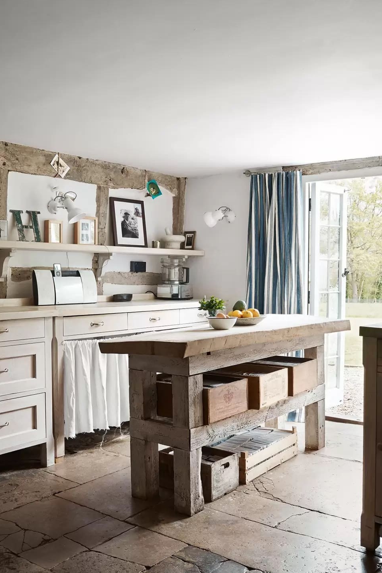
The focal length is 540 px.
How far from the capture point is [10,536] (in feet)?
8.49

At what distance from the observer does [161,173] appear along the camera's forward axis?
5498 millimetres

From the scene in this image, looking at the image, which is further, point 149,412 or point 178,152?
point 178,152

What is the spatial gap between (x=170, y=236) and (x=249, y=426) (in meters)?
2.63

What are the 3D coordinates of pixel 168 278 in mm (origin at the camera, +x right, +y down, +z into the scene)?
(-225, -76, 5434)

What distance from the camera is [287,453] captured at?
3631 millimetres

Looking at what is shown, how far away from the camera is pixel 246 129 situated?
148 inches

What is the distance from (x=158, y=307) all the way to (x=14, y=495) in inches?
75.7

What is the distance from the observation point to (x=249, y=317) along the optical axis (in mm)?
3464

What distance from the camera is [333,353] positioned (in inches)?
198

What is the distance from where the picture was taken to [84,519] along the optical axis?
9.07 ft

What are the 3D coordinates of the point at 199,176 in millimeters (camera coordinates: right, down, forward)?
(84, -1137, 5608)

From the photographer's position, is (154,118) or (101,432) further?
(101,432)

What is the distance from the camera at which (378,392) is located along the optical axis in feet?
7.72

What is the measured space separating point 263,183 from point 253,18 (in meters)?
3.01

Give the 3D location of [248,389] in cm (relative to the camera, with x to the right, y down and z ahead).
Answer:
(33, 60, 315)

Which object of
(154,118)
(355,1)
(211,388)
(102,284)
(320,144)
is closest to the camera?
(355,1)

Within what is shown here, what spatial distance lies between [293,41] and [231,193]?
310 centimetres

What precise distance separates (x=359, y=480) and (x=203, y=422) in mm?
1129

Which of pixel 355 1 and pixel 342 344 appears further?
pixel 342 344

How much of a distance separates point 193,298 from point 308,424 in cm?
218

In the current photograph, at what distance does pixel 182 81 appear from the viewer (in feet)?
9.17

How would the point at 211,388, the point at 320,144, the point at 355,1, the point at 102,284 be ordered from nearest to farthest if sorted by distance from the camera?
the point at 355,1 < the point at 211,388 < the point at 320,144 < the point at 102,284
